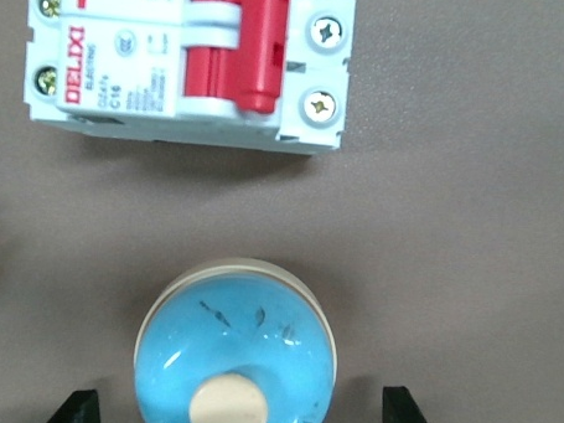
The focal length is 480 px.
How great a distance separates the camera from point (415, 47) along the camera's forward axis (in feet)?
0.520

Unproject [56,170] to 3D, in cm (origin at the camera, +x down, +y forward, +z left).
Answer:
(-1.3, 15.4, 7.3)

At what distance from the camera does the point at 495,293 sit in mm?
165

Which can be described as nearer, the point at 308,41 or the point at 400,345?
the point at 308,41

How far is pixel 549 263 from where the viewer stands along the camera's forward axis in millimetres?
166

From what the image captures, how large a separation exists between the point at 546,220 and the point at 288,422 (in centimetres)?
11.0

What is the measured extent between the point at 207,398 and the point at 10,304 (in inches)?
3.21

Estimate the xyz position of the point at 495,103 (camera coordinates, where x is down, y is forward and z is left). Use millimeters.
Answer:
(-36, 161, -71)

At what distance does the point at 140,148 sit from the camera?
15.5 cm

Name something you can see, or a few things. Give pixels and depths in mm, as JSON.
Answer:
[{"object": "bell", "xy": [233, 388], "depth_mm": 121}]

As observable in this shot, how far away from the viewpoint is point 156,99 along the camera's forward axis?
9.3 cm

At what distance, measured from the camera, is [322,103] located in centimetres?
11.7

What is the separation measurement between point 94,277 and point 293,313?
0.229 feet

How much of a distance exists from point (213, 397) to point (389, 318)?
0.070 metres

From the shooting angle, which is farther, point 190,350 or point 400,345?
point 400,345

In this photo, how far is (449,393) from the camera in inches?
6.57

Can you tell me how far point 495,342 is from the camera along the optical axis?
16.6 cm
